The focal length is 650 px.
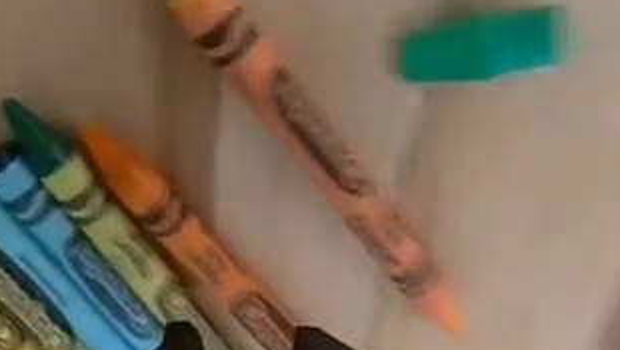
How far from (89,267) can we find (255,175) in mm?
37

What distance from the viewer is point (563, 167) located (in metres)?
0.134

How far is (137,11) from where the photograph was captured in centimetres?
10.9

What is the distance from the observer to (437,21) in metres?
0.117

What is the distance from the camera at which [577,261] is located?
5.72 inches

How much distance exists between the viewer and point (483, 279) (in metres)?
0.145

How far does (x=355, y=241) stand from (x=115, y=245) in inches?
1.90

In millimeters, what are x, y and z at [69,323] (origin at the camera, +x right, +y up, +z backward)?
(-50, -31, -128)

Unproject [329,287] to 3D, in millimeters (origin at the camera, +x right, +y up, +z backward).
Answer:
(4, -24, -140)

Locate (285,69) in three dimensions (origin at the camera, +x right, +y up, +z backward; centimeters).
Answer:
(-0.5, 1.8, -11.5)

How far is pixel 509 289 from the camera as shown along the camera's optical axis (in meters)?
0.147

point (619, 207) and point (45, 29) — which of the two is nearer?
point (45, 29)

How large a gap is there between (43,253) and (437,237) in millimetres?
79

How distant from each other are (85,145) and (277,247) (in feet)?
0.143

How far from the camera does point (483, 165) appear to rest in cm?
13.1

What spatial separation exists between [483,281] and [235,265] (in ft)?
0.176

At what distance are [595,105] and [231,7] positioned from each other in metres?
0.068

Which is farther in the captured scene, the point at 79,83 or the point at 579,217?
the point at 579,217

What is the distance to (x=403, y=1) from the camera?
11.5cm

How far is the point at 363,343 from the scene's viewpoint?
0.149 meters
